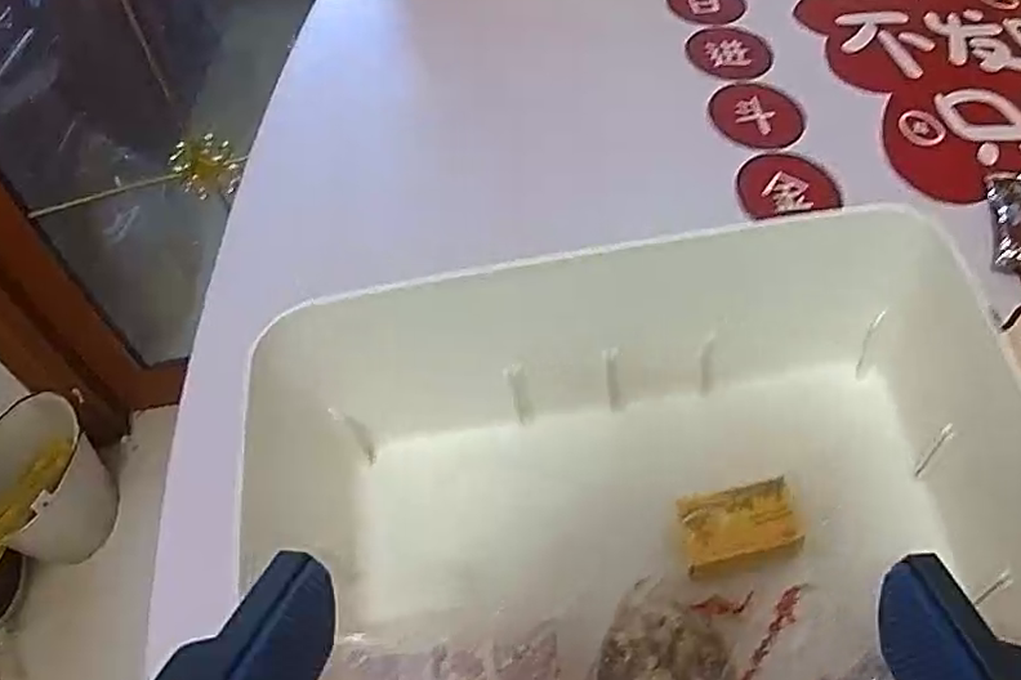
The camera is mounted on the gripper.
approx. length of the yellow box located at (739, 532) (mm) = 44
distance the yellow box located at (739, 532) to the white bin located at (931, 383) (mm) = 91
the yellow box located at (739, 532) observed depth (mm) = 271
